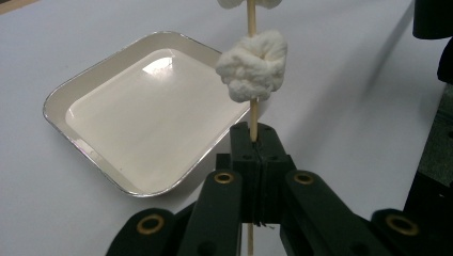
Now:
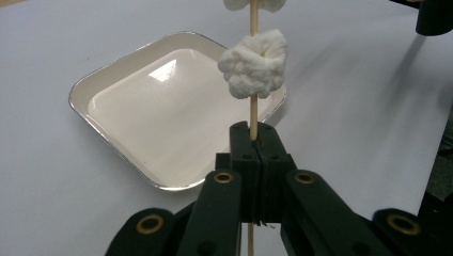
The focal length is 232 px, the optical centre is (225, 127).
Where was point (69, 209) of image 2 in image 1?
[44, 222]
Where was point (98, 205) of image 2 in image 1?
[73, 216]
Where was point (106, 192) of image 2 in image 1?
[81, 202]
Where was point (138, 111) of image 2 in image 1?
[115, 117]
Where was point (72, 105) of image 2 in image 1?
[46, 116]
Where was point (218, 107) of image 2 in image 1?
[197, 107]
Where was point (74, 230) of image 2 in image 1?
[47, 243]
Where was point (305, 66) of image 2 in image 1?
[288, 59]
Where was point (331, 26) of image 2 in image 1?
[318, 14]
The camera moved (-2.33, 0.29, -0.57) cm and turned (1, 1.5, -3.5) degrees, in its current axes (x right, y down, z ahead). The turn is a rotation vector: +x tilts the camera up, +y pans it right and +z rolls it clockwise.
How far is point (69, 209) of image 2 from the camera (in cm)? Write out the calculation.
Match in image 1: (44, 222)
Lens distortion: small
With the camera's turn undone = (44, 222) rotated by (-1, -1.5, 3.5) degrees = (27, 217)
Parallax in x = 27 - 69 = -42 px
Pixels from centre = 27 - 225 = -198 px
Depth = (focal length * move right - pixels from centre * move ahead) / parallax = (232 * (-2.33) - (-198) * (-0.57)) / (-42) = (-540.56 - 112.86) / (-42) = -653.42 / (-42) = 15.6 cm
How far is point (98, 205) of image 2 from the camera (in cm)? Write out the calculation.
Match in image 1: (73, 216)
Lens distortion: small
With the camera's turn undone = (73, 216) rotated by (-1, -1.5, 3.5) degrees = (58, 212)
Parallax in x = 58 - 98 = -40 px
Pixels from centre = 58 - 225 = -167 px
Depth = (focal length * move right - pixels from centre * move ahead) / parallax = (232 * (-2.33) - (-167) * (-0.57)) / (-40) = (-540.56 - 95.19) / (-40) = -635.75 / (-40) = 15.9 cm
